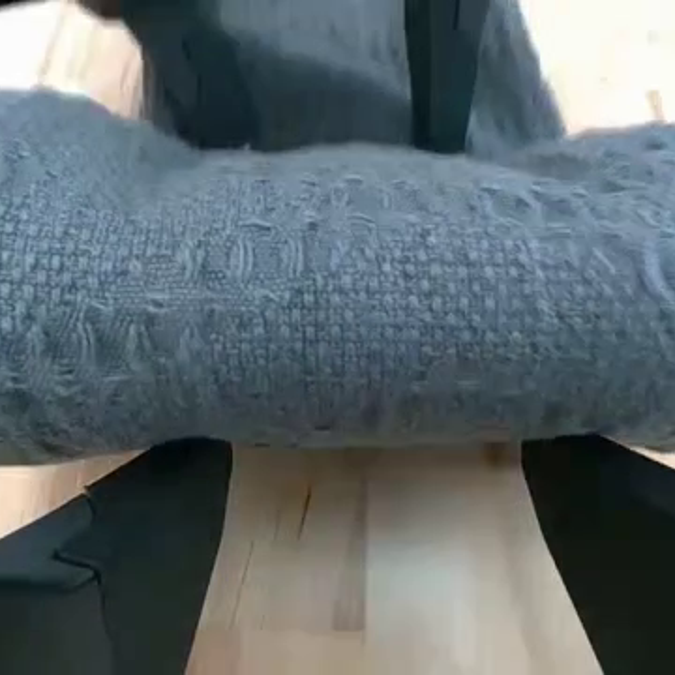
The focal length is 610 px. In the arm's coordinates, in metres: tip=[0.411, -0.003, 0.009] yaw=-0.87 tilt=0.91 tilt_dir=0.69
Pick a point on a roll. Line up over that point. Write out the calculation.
Roll: at (368, 282)
Spot straight below the gripper: (389, 443)
Gap right in the image ≈ -0.007 m
Gap up in the image ≈ -0.001 m
Image right, in the arm's axes = (cos(yaw), sin(yaw)) = (cos(-0.87), sin(-0.87)) = (0.645, -0.764)
Image up, in the arm's axes = (-sin(yaw), cos(yaw)) = (0.764, 0.645)
Move = gap right * image right + gap up * image up = -0.007 * (0.645, -0.764) + (-0.001) * (0.764, 0.645) = (-0.005, 0.005) m
Target = tip + move = (0.411, -0.003) + (-0.005, 0.005) = (0.406, 0.002) m
Length of the move = sqrt((-0.005)^2 + 0.005^2) = 0.007 m
Already lined up (within 0.02 m)? 0.007 < 0.02, so yes
